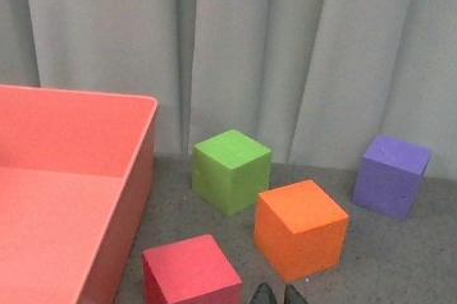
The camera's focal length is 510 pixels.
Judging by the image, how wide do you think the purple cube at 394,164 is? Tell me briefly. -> Maybe 6.3 cm.
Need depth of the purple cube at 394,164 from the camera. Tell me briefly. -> Estimated at 52.7 cm.
